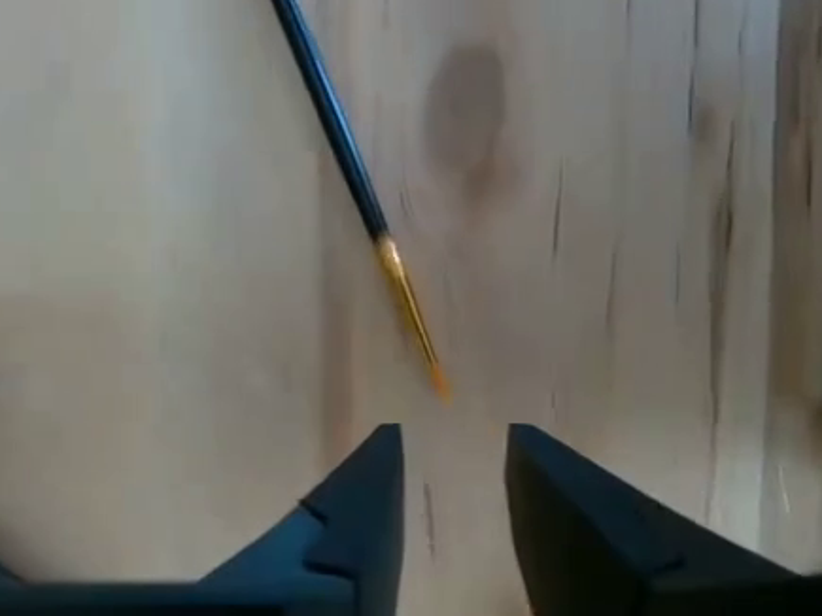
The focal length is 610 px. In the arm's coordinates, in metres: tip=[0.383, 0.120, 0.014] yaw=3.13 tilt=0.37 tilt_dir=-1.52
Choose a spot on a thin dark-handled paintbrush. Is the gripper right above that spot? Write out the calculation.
Thin dark-handled paintbrush: at (331, 116)
Where the gripper would land: (459, 430)
Offset right in the image ≈ -0.026 m
Offset up in the image ≈ 0.064 m
Image right, in the arm's axes = (cos(yaw), sin(yaw)) = (cos(3.13), sin(3.13)) = (-1.000, 0.012)
Image up, in the arm's axes = (-sin(yaw), cos(yaw)) = (-0.012, -1.000)
Move = offset right × image right + offset up × image up = -0.026 × (-1.000, 0.012) + 0.064 × (-0.012, -1.000) = (0.025, -0.064) m
Goal = tip + move = (0.383, 0.120) + (0.025, -0.064) = (0.408, 0.056) m
Distance to move = √(0.025² + (-0.064)²) = 0.069 m
Lined up (within 0.02 m)? 0.069 ≥ 0.02, so no
